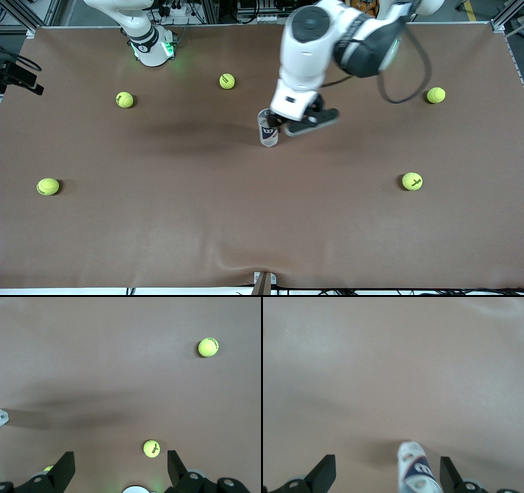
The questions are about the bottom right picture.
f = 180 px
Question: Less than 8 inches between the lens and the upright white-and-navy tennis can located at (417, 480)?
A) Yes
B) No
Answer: B) No

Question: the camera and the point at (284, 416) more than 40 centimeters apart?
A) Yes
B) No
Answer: A) Yes

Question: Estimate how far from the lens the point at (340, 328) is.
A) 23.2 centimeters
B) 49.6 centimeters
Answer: B) 49.6 centimeters

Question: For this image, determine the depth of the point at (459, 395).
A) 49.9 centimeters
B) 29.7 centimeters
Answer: A) 49.9 centimeters

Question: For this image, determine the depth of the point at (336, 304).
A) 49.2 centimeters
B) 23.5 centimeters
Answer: A) 49.2 centimeters

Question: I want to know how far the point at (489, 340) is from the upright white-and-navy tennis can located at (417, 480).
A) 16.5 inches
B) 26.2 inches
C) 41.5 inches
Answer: A) 16.5 inches

